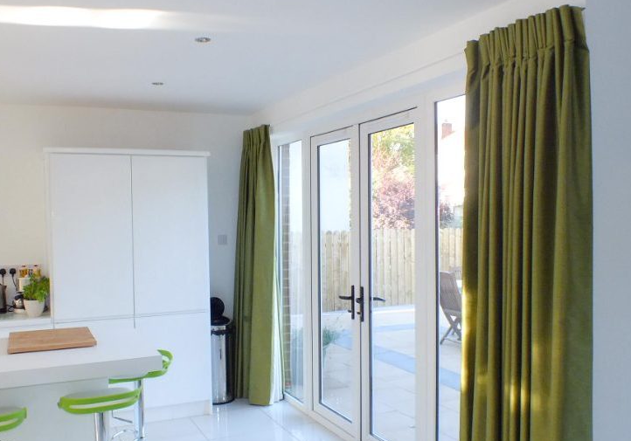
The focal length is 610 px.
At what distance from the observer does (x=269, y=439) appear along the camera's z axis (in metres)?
4.47

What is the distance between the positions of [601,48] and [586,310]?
41.2 inches

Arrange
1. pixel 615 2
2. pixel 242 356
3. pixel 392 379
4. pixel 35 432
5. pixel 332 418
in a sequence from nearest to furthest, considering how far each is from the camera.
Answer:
pixel 615 2, pixel 35 432, pixel 392 379, pixel 332 418, pixel 242 356

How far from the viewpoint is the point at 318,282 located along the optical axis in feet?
15.6

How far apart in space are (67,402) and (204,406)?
2.39 meters

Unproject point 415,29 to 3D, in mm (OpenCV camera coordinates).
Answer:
(513, -982, 3145)

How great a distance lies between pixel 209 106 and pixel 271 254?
1.38m

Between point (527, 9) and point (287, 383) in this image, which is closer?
point (527, 9)

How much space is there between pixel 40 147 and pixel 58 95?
1.97ft

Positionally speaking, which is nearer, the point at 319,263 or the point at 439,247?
the point at 439,247

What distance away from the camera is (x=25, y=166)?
4968 mm

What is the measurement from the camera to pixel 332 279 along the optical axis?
4575mm

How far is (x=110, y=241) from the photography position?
15.5 feet

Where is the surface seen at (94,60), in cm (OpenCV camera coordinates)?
(-132, -96, 365)

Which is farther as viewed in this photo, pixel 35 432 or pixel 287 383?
pixel 287 383

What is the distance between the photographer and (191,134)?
5558 mm

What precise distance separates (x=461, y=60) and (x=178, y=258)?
288 cm

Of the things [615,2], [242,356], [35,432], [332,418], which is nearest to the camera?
[615,2]

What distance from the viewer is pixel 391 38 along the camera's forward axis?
3309 millimetres

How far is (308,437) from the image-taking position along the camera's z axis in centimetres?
451

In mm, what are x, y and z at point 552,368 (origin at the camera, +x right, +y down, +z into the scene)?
(906, 567, 2330)

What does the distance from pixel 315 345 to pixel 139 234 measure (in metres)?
1.65

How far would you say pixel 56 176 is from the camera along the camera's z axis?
4.58 metres
